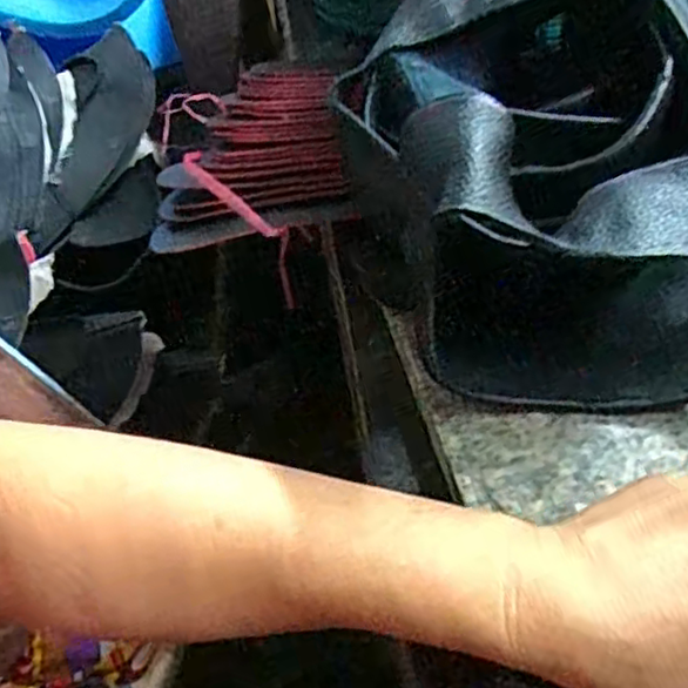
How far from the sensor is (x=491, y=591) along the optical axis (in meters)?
0.274

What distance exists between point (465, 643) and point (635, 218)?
0.168m

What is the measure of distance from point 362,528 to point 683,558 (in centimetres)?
11.1

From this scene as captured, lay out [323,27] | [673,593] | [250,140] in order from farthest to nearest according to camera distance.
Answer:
1. [323,27]
2. [250,140]
3. [673,593]

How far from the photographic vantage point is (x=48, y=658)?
512 mm

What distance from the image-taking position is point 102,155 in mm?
765

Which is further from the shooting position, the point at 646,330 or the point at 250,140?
the point at 250,140

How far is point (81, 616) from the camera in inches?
11.70

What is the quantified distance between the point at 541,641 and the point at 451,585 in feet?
0.113

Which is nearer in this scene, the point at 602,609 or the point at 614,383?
the point at 602,609

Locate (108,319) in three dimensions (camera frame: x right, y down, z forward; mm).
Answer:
(-188, -20, 611)

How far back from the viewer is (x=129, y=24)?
0.815m

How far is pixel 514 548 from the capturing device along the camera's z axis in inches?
11.19

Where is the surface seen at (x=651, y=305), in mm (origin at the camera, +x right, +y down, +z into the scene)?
(144, -18, 362)

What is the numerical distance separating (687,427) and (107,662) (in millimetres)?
390

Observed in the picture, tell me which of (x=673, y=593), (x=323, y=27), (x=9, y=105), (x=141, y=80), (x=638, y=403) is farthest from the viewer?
(x=141, y=80)

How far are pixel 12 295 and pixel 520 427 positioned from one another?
0.403 meters

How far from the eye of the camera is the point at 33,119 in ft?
2.388

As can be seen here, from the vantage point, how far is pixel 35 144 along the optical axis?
0.732 meters

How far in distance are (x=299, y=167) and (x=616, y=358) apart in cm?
21.0

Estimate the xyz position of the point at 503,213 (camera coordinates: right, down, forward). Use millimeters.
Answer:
(54, -45, 260)

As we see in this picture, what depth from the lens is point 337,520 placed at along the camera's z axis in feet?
0.950

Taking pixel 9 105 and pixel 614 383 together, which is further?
pixel 9 105
